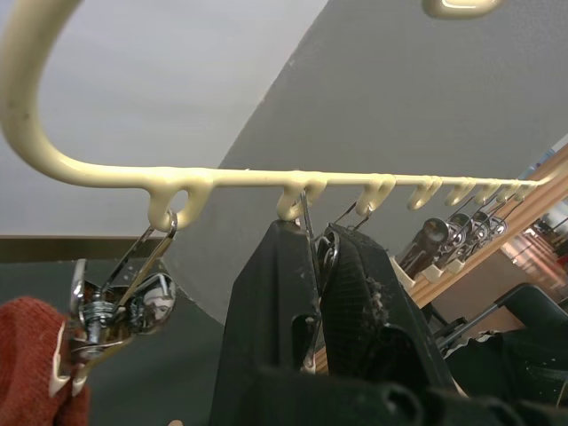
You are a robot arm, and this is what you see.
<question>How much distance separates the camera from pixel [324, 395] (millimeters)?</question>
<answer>49mm</answer>
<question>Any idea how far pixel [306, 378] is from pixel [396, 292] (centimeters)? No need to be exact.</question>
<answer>3cm</answer>
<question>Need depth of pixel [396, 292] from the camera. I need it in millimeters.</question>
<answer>71mm</answer>
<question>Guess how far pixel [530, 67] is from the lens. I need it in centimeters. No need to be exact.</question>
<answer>45cm</answer>
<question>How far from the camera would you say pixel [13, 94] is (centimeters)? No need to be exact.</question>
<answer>7cm</answer>
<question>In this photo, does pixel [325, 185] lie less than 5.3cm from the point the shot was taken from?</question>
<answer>no</answer>
